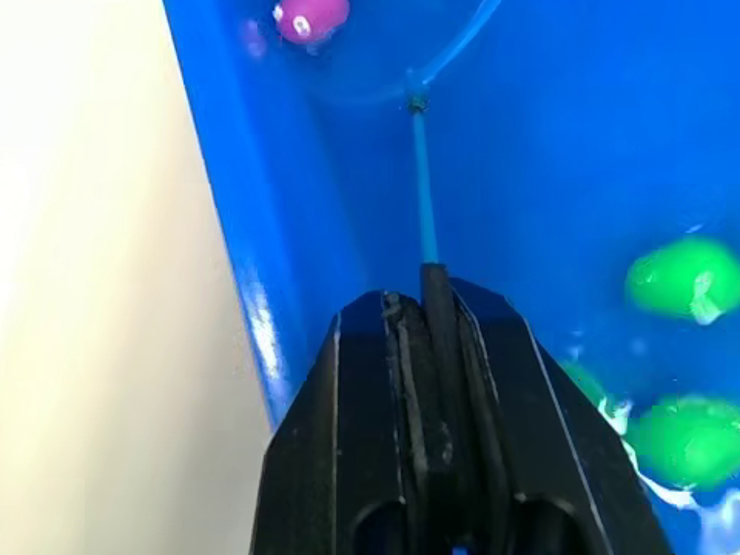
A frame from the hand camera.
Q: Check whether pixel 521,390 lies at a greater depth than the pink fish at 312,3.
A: no
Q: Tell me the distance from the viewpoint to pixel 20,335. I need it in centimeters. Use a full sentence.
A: From the viewpoint of this photo, pixel 20,335 is 22.5 cm away.
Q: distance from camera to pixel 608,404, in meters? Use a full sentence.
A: Seen from the camera, pixel 608,404 lies at a depth of 0.142 m.
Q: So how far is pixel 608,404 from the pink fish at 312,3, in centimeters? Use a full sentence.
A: Measured point to point, pixel 608,404 and the pink fish at 312,3 are 12.2 cm apart.
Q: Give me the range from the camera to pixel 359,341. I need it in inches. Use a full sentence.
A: The depth of pixel 359,341 is 2.9 in.
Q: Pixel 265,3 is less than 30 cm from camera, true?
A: yes
